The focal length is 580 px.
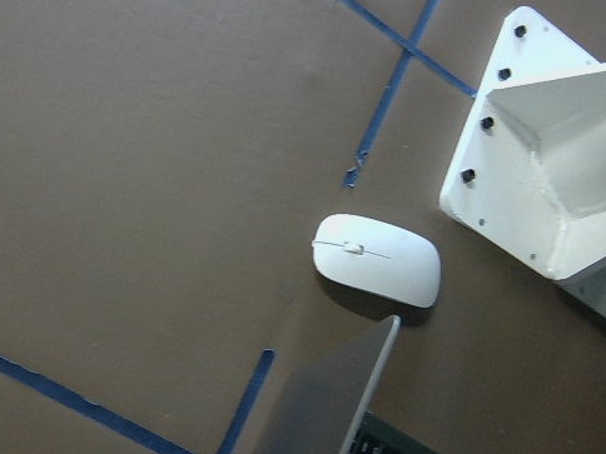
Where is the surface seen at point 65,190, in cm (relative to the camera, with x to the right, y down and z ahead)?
(-16.0, -2.5, 38.4)

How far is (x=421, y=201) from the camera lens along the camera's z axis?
0.503 metres

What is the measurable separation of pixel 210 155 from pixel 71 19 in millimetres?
140

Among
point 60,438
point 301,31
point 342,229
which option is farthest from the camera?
point 301,31

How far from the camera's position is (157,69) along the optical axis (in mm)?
431

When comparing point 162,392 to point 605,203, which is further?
point 605,203

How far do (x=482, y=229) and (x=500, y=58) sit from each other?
177mm

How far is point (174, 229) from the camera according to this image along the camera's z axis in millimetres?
409

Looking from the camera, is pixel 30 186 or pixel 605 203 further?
pixel 605 203

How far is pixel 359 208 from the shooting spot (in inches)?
18.76

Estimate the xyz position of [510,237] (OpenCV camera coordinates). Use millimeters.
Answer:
(183, 9, 527)

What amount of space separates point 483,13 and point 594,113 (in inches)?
6.13

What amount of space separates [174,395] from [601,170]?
1.303 ft

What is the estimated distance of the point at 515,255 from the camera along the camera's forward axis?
0.526m

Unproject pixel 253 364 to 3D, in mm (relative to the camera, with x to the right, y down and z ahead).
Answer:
(-35, 97, 411)

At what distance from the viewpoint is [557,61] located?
0.604 metres

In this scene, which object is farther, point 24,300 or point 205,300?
point 205,300

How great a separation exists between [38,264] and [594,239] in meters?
0.449

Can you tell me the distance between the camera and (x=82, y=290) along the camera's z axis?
0.375 m

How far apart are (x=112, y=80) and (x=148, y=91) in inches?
1.05

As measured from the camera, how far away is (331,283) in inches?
17.74

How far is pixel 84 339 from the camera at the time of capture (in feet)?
1.212

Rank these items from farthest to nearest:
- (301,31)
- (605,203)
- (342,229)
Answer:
1. (605,203)
2. (301,31)
3. (342,229)
